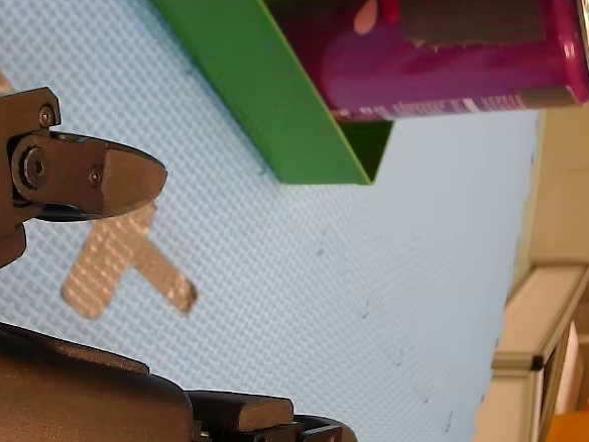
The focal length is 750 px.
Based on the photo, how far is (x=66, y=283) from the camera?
233 mm

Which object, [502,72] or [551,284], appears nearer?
[502,72]

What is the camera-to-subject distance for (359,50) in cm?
26.4

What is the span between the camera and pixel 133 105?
0.850ft

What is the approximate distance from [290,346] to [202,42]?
0.481ft

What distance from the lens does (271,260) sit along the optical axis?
32.8 centimetres

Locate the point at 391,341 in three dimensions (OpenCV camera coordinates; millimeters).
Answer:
(58, 72, 426)

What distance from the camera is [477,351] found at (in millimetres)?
553

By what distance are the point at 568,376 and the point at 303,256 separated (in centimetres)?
134.3

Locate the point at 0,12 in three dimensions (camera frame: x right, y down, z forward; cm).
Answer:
(-9.3, -6.6, 20.8)

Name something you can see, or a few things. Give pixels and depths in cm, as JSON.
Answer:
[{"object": "tray wall", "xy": [257, 86], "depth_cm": 28.5}]

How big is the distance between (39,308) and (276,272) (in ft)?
0.428

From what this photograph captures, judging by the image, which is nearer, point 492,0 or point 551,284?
point 492,0

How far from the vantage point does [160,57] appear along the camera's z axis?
0.271 m

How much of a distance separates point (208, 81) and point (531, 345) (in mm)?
1205

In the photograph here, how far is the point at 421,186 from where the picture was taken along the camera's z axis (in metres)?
0.461

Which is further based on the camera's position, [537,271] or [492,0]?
[537,271]

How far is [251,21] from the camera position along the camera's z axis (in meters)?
0.257
